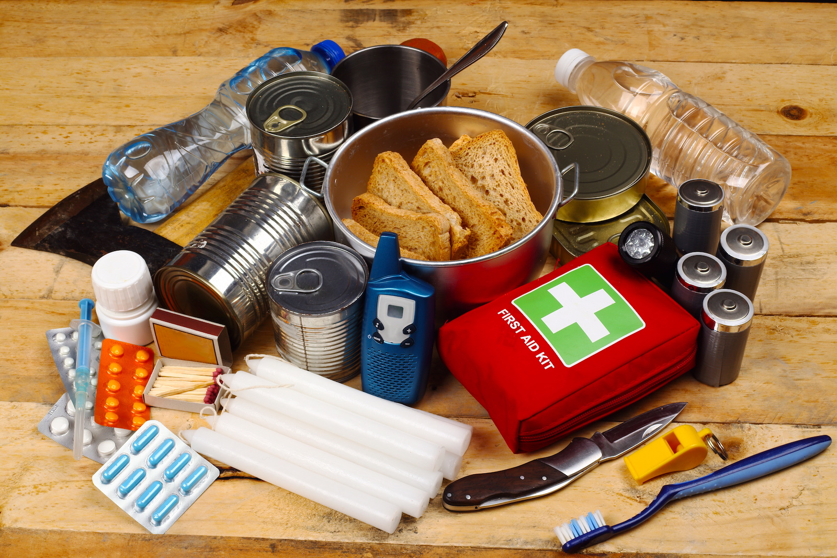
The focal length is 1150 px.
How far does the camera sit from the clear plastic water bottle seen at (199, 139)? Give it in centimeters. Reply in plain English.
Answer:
Seen from the camera, the clear plastic water bottle seen at (199, 139) lies at a depth of 91 cm.
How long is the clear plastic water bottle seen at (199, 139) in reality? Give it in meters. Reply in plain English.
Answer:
From one end to the other, the clear plastic water bottle seen at (199, 139) is roughly 0.21 m.
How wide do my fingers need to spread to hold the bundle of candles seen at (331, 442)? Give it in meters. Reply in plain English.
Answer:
From the image, the width of the bundle of candles seen at (331, 442) is estimated at 0.07 m.
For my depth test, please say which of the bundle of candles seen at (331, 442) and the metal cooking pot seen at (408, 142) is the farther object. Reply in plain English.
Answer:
When the bundle of candles seen at (331, 442) and the metal cooking pot seen at (408, 142) are compared by camera distance, the farther is the metal cooking pot.
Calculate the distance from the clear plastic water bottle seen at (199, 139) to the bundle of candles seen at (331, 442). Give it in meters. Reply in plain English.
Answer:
Straight-line distance, the clear plastic water bottle seen at (199, 139) to the bundle of candles seen at (331, 442): 0.31 m.
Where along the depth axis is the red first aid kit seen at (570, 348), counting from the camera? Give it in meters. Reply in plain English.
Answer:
Along the camera's viewing axis, the red first aid kit seen at (570, 348) is 0.72 m out.
